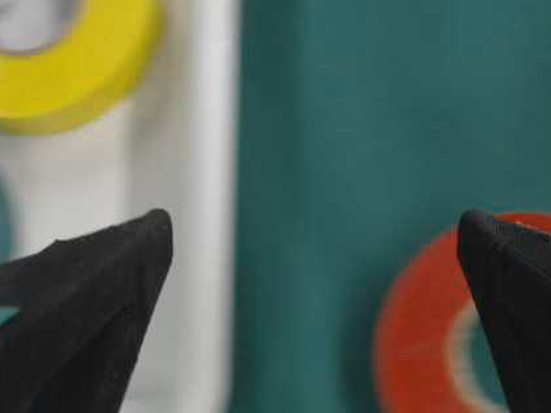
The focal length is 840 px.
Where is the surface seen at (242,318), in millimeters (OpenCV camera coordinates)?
(-10, 33, 243)

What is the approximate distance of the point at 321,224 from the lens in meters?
0.247

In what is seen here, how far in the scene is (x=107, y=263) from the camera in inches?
5.09

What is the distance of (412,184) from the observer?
9.67 inches

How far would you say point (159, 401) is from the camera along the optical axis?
24.0 centimetres

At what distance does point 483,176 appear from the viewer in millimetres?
243

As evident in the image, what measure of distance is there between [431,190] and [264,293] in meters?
0.058

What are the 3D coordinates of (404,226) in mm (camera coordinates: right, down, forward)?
(38, 6, 243)

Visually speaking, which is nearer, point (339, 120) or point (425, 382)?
point (425, 382)

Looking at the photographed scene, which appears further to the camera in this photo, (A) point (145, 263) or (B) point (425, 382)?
(B) point (425, 382)

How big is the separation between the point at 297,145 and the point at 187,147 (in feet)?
0.159

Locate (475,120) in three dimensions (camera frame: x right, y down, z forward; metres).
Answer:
(0.059, -0.026, 0.247)

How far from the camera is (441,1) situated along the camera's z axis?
25.6cm

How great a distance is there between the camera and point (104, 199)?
25.7 centimetres

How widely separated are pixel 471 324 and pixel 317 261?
4.7 cm

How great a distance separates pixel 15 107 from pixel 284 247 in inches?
3.55

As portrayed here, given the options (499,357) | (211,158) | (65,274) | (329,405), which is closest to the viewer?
(65,274)

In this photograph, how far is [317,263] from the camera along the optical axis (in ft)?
0.801

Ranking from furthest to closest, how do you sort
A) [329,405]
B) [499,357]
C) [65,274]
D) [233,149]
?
[233,149]
[329,405]
[499,357]
[65,274]

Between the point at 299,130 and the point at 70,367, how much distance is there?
133mm

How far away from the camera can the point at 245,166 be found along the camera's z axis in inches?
9.98

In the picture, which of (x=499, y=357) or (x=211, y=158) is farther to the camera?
(x=211, y=158)

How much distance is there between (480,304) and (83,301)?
0.073 m
